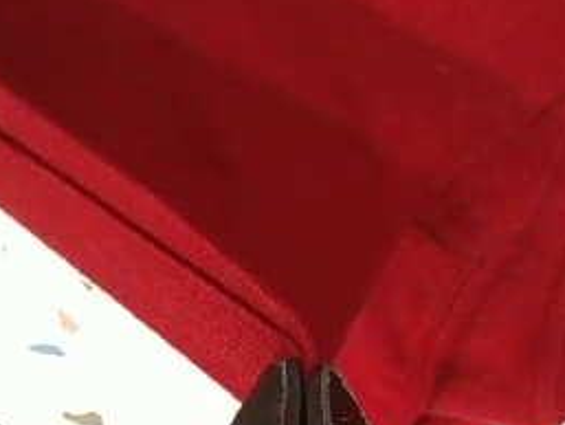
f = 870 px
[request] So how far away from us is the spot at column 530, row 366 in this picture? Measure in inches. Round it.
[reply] Estimated at 8 inches.
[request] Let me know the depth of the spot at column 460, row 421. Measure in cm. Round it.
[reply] Estimated at 24 centimetres.
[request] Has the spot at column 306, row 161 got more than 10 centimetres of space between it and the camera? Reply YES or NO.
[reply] YES
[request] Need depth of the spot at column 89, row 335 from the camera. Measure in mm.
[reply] 289 millimetres, roughly.
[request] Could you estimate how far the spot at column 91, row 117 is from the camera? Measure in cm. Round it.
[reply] About 20 centimetres.
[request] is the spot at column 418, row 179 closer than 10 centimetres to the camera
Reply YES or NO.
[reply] NO
